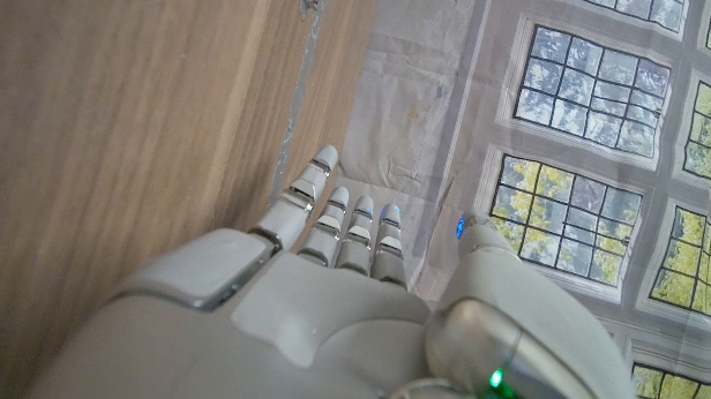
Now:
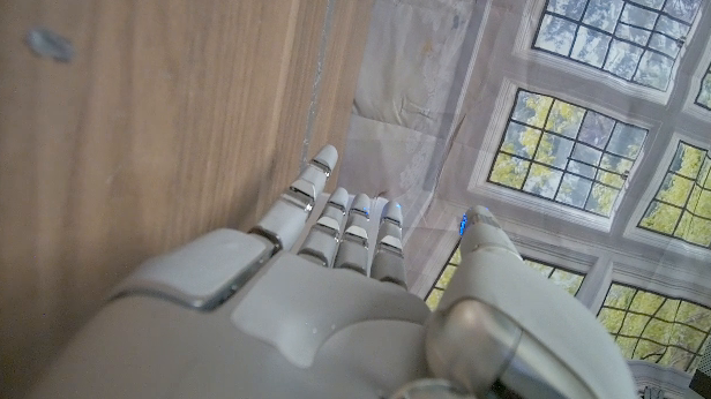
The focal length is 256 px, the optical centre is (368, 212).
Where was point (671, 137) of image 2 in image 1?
[666, 203]
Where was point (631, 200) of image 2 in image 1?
[637, 268]
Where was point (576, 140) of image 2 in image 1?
[569, 204]
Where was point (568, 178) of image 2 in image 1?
[567, 243]
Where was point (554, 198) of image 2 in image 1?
[555, 266]
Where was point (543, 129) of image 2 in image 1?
[533, 193]
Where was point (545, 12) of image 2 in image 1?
[522, 86]
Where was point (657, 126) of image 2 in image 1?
[650, 191]
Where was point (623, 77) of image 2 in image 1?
[606, 145]
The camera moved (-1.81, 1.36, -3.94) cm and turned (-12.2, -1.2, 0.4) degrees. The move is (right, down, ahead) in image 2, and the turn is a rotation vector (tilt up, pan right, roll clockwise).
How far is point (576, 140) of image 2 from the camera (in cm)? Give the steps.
In image 1: (569, 204)
Lens distortion: small
Without the rotation = (569, 204) rotated by (12.2, 1.2, -0.4) degrees = (584, 146)
Disparity in x = 584 − 576 = 8 px, too small to triangulate
Depth ≈ 48.1 cm
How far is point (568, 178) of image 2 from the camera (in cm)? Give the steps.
In image 1: (567, 243)
Lens distortion: small
Without the rotation = (567, 243) rotated by (12.2, 1.2, -0.4) degrees = (575, 187)
Disparity in y = 187 − 178 = 9 px, too small to triangulate
Depth ≈ 49.4 cm
